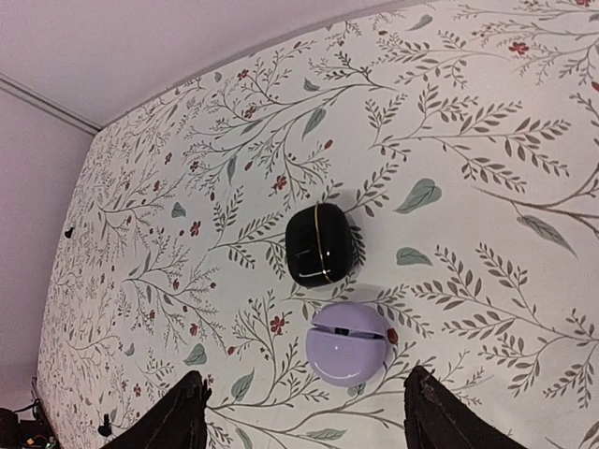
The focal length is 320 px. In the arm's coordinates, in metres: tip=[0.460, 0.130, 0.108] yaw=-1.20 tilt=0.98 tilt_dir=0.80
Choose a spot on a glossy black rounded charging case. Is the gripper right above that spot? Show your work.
Glossy black rounded charging case: pixel (316, 233)
Where the gripper would land: (392, 366)
Error right in the image: about -0.032 m
Error up in the image: about 0.083 m
Image right, in the arm's axes = (cos(yaw), sin(yaw)) = (cos(-1.20), sin(-1.20)) = (0.362, -0.932)
Image up, in the arm's axes = (-sin(yaw), cos(yaw)) = (0.932, 0.362)
Move = error right * image right + error up * image up = -0.032 * (0.362, -0.932) + 0.083 * (0.932, 0.362) = (0.066, 0.060) m
Goal = tip + move = (0.460, 0.130) + (0.066, 0.060) = (0.526, 0.190) m
Distance to move = sqrt(0.066^2 + 0.060^2) = 0.089 m
Lined up (within 0.02 m)? 0.089 >= 0.02, so no
